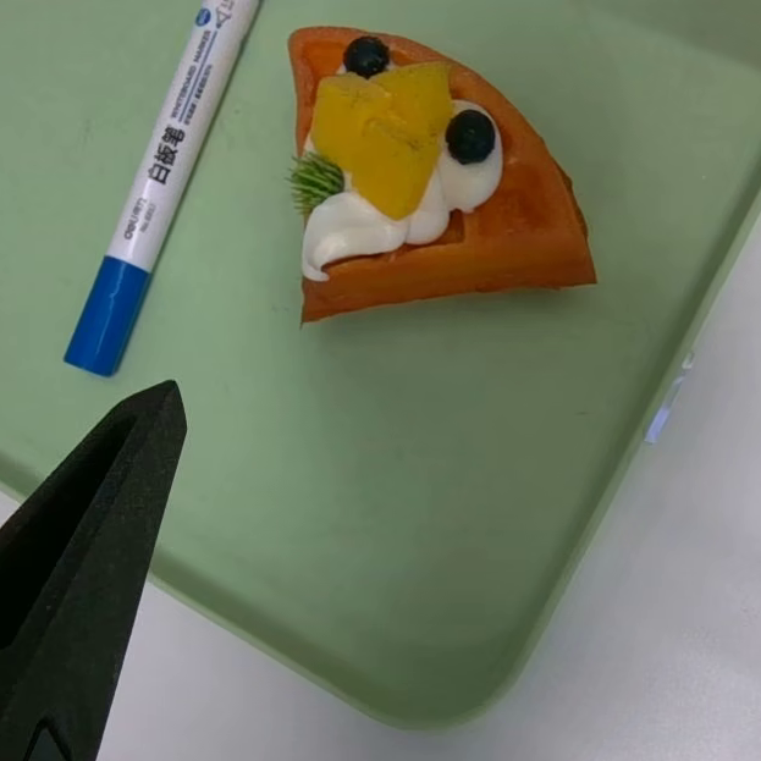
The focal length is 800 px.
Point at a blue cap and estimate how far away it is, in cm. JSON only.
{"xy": [117, 294], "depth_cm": 25.9}
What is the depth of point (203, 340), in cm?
26.7
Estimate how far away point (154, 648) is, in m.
0.262
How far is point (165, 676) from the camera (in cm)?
26.0
